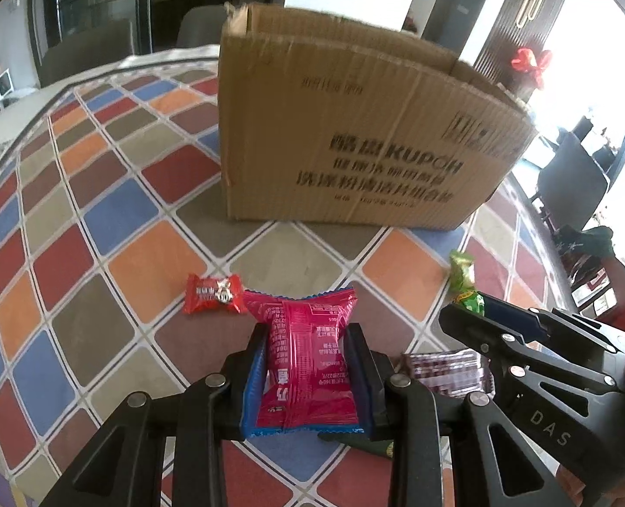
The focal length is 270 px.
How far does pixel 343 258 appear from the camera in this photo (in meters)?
0.219

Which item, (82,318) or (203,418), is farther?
(82,318)

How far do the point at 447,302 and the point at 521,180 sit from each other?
0.403 metres

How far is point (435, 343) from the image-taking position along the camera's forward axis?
19.4cm

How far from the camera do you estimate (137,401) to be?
0.060m

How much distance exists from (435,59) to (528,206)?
309 mm

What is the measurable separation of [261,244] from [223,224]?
0.038 m

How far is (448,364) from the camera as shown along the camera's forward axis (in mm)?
178

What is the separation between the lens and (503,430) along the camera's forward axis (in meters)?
0.048

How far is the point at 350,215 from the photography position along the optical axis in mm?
224

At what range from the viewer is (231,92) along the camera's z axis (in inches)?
4.55

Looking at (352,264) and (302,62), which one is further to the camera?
(352,264)

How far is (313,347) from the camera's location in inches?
3.97

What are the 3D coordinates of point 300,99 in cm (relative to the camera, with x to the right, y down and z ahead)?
(-0.6, -8.1, 12.5)

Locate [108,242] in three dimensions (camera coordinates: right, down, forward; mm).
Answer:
(-176, -11, 184)

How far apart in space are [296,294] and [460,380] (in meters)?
0.149

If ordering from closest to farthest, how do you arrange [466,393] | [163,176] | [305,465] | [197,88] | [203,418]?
[203,418] → [305,465] → [466,393] → [163,176] → [197,88]

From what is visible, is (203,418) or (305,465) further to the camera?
(305,465)

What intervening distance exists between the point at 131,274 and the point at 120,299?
0.022 metres

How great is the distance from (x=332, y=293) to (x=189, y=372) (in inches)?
4.33

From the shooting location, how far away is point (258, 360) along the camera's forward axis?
0.089m

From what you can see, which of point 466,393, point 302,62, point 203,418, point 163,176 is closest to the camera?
point 203,418

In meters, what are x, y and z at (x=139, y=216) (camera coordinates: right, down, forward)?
(-0.154, -0.034, 0.203)
